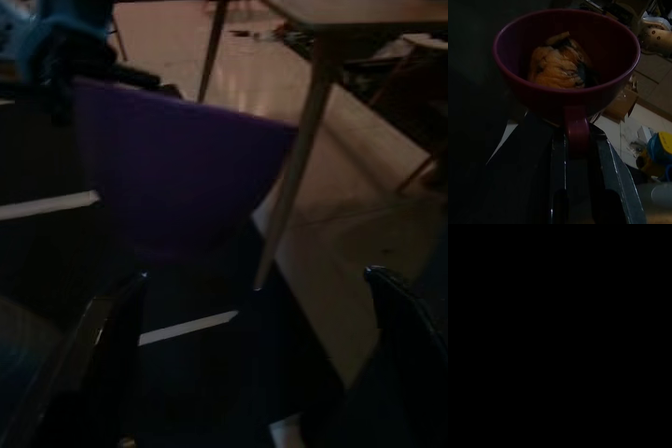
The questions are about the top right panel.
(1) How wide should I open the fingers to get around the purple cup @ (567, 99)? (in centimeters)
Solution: Approximately 8 cm.
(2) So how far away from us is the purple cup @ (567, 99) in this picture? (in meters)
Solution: Its depth is about 0.10 m.
